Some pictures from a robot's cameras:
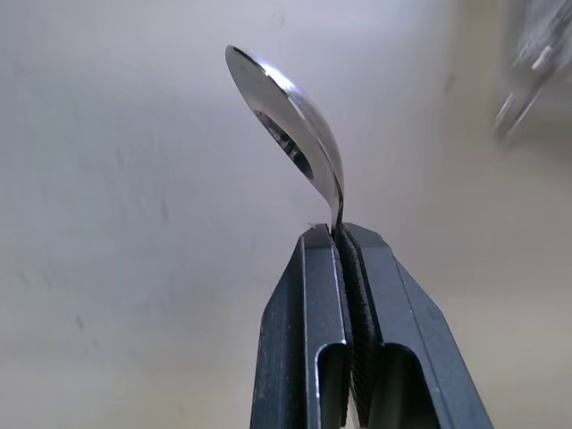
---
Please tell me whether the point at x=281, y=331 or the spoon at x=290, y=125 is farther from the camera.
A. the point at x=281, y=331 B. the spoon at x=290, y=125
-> B
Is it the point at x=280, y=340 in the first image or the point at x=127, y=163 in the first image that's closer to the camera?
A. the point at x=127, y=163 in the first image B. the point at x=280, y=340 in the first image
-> B
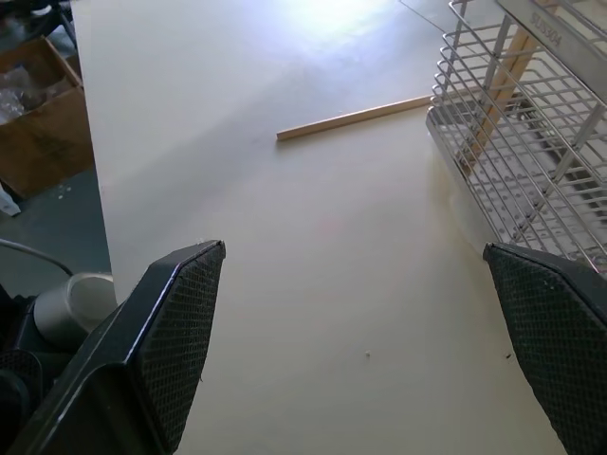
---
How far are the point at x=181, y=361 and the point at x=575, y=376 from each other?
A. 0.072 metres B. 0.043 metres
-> A
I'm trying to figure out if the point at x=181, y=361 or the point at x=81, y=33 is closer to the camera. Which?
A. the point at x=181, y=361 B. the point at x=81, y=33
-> A
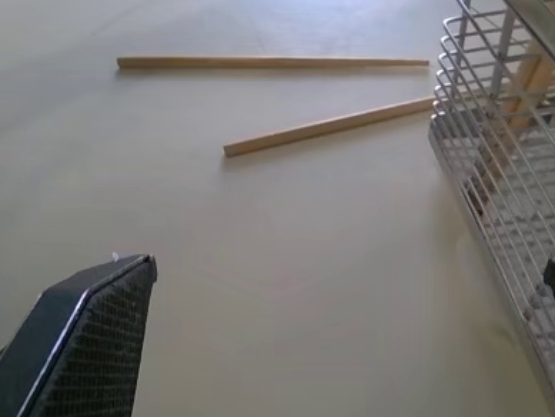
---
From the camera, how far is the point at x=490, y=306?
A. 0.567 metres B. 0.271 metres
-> B
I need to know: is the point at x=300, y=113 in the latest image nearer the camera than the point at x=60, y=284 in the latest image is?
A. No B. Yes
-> A
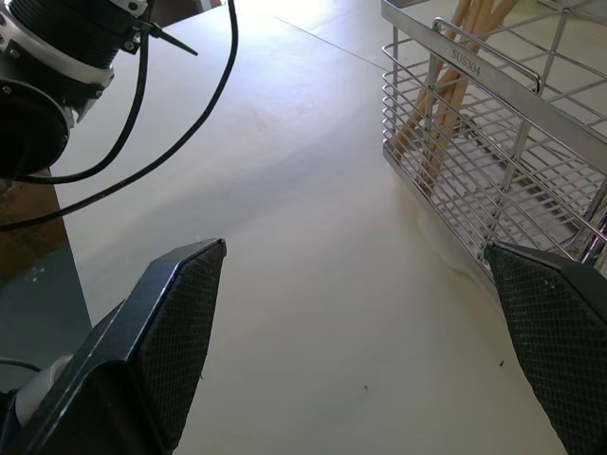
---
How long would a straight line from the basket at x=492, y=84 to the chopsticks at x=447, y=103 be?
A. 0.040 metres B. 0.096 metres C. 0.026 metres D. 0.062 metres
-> B
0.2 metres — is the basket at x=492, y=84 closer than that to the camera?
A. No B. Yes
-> B
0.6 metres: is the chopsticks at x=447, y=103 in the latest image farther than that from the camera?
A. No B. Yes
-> A
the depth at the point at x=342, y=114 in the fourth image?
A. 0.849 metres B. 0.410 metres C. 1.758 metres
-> B
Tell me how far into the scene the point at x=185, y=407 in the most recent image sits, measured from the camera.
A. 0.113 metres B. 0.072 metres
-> B
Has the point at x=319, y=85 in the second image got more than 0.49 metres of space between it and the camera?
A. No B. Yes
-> A
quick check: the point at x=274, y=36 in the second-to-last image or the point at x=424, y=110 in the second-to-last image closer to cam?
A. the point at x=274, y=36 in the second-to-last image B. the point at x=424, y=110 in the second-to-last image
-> B
